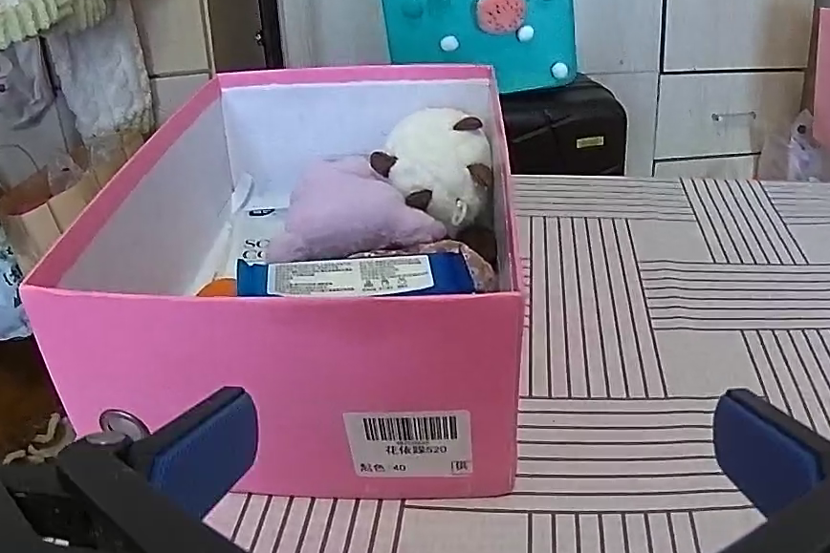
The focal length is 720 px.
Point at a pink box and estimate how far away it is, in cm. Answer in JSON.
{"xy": [283, 347], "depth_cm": 25.0}
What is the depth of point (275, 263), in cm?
38.8
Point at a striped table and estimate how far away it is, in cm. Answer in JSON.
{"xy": [761, 308], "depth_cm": 42.1}
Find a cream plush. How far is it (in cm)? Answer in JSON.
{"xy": [442, 155], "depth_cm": 45.3}
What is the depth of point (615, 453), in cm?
32.2
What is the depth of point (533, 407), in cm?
35.2
